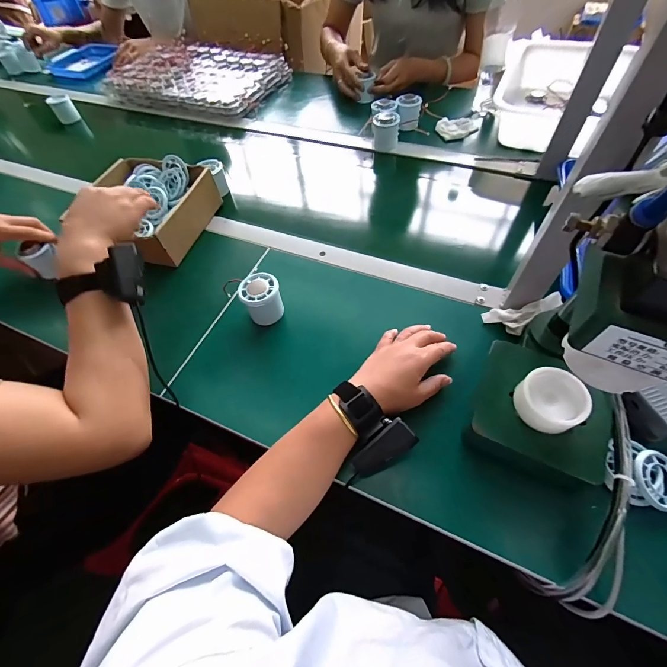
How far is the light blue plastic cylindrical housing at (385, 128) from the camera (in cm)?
70.4
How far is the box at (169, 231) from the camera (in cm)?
60.2
